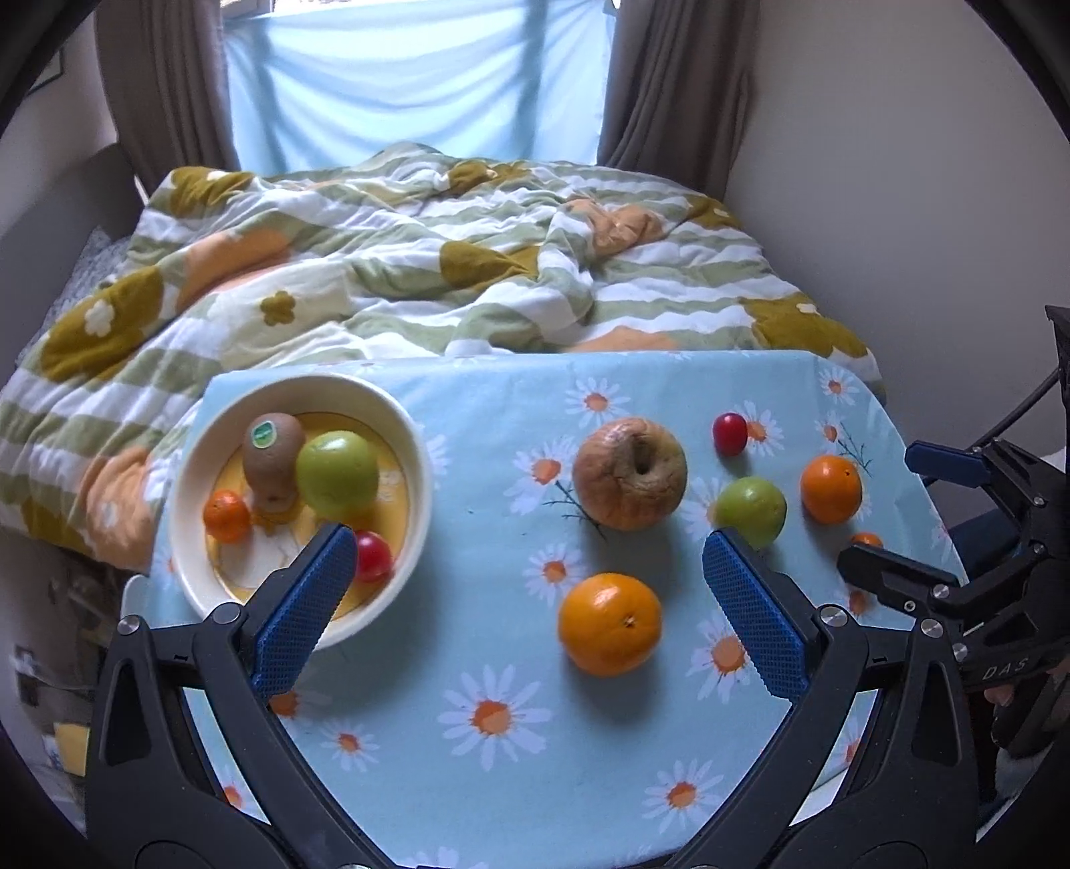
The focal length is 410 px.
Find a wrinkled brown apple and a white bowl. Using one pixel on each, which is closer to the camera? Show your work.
Wrinkled brown apple: pixel (630, 474), depth ≈ 22.8 cm
White bowl: pixel (414, 436), depth ≈ 25.5 cm
Depths: 22.8 < 25.5
Closer: wrinkled brown apple
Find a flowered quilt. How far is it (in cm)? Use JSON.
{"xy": [401, 268], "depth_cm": 66.1}
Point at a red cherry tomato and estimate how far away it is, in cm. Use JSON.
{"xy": [372, 556], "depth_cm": 21.0}
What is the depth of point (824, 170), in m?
0.719
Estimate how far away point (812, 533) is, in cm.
26.7
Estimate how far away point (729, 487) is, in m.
0.256
